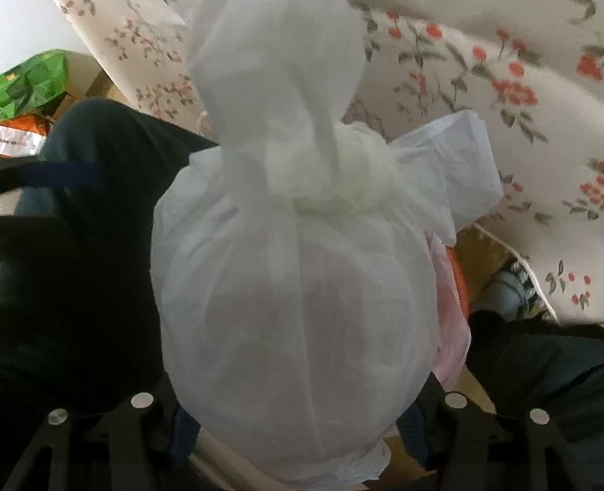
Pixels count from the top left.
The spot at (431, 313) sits 7.5 centimeters from the camera.
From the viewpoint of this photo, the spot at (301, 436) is 6.6 centimeters away.
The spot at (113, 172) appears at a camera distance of 26.4 centimeters.
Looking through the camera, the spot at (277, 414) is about 6.6 centimeters away.
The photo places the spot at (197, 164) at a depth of 7.6 centimeters.
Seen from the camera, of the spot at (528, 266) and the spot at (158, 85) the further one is the spot at (158, 85).
